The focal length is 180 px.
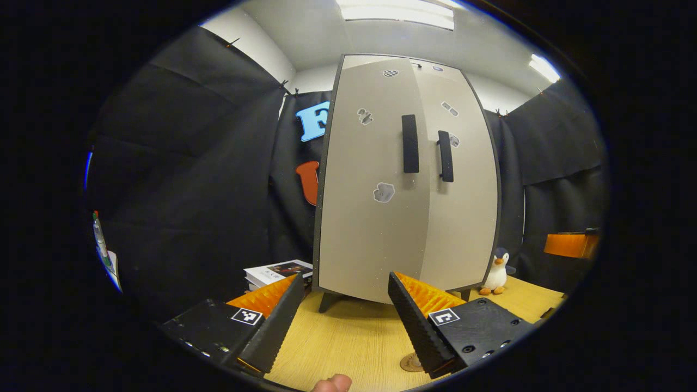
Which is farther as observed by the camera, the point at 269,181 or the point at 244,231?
the point at 269,181

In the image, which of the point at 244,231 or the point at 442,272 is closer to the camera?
the point at 442,272

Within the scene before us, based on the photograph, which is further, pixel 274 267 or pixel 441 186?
pixel 274 267

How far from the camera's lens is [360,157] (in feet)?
1.294

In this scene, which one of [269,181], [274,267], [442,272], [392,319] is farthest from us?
[269,181]

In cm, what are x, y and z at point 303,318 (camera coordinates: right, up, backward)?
(-14.9, -41.6, -40.6)

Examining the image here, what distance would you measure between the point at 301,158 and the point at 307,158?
0.035 metres

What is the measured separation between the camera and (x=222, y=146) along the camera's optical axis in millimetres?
581

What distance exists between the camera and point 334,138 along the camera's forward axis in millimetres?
435

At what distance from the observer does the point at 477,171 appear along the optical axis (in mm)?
354

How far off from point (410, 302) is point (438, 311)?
2.2cm

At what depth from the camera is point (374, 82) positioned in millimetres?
396

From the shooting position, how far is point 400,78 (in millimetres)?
358

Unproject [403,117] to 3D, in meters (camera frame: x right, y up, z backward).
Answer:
(0.115, 0.208, -0.344)

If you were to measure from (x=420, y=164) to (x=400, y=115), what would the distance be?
14.3 cm

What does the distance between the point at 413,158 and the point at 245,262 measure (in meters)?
0.889

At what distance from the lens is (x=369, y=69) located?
410 mm

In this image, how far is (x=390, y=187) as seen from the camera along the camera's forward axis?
35.3 cm

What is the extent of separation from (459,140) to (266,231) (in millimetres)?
988

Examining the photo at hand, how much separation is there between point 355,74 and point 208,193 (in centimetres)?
74.3

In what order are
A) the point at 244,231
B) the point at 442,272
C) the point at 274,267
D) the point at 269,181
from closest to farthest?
the point at 442,272, the point at 274,267, the point at 244,231, the point at 269,181

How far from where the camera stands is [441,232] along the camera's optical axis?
32.5cm

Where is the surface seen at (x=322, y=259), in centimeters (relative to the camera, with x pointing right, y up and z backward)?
(-7.5, -17.4, -41.8)
